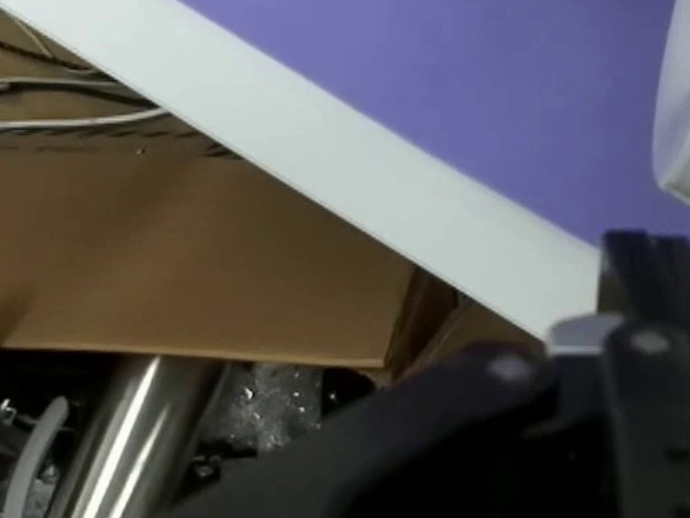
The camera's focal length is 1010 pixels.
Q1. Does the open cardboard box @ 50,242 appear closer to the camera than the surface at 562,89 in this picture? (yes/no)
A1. no

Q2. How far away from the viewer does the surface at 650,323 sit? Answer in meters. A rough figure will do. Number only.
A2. 0.13

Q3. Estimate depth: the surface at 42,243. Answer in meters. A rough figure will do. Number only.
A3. 0.91

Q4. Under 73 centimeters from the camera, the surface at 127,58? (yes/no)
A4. yes

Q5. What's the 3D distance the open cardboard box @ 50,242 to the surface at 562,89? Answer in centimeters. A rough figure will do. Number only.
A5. 65

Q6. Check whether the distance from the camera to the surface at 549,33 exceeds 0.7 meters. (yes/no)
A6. no

